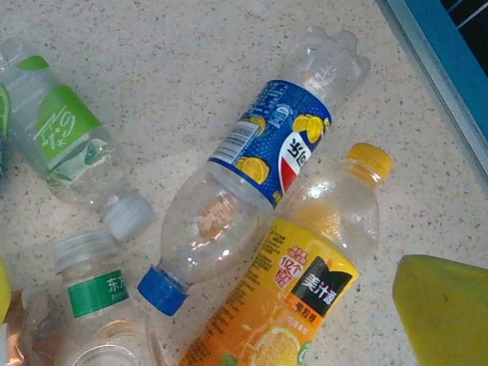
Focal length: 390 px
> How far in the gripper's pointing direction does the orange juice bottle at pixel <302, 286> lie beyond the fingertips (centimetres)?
To be level with the orange juice bottle at pixel <302, 286>, the gripper must still advance 9.7 centimeters.
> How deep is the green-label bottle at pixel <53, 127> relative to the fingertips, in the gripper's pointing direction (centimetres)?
The remaining forward travel before the fingers are even with the green-label bottle at pixel <53, 127> is 16.1 centimeters.
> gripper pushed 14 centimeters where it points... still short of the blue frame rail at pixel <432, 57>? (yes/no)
yes
